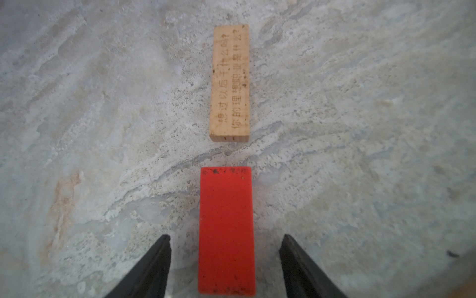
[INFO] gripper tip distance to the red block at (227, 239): 0.9 centimetres
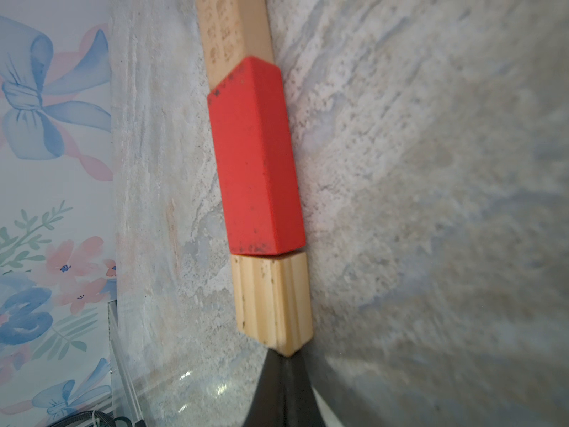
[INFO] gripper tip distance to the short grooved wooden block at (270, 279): 3.4 centimetres
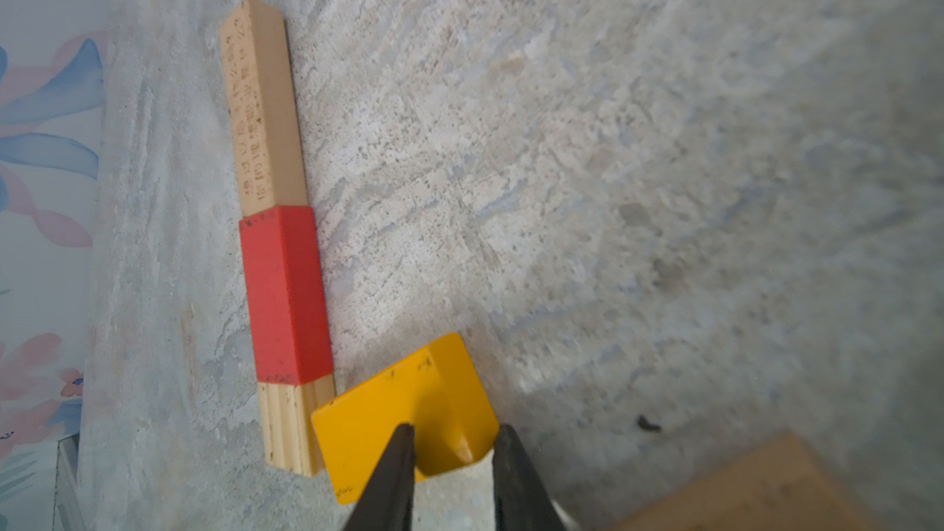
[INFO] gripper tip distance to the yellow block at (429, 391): 1.7 centimetres
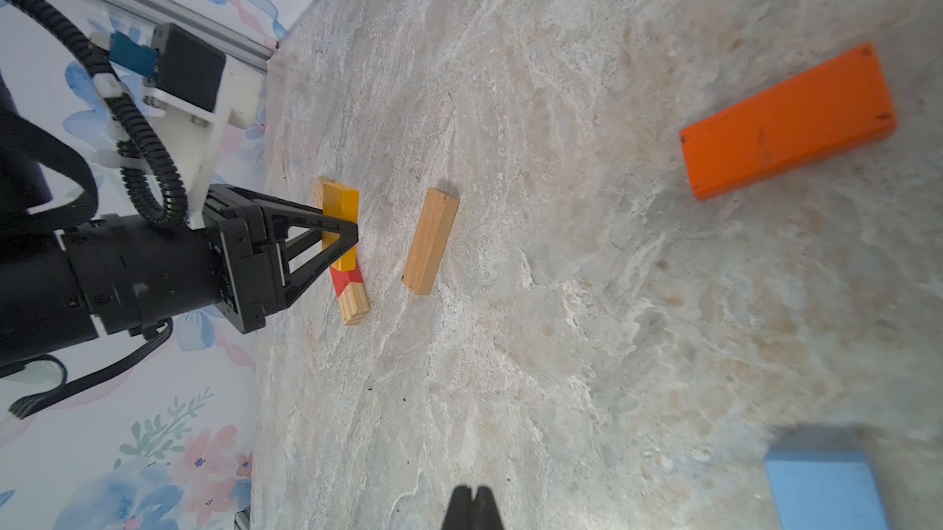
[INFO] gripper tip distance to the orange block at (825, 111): 17.6 centimetres
